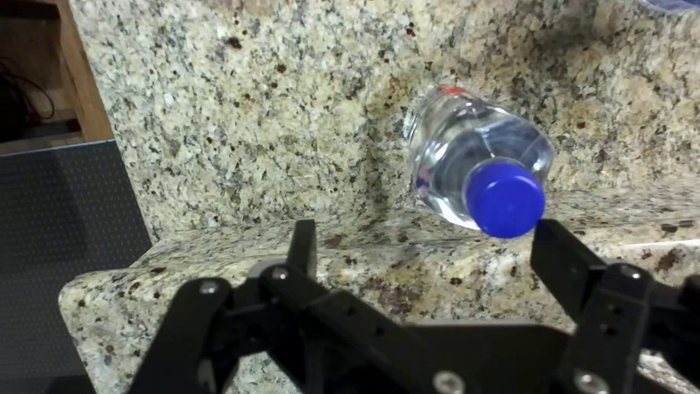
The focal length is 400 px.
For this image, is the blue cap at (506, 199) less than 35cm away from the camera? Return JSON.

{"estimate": true}

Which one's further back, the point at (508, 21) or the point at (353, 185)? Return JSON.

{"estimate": "point at (353, 185)"}

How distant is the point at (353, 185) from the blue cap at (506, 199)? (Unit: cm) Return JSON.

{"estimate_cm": 20.5}

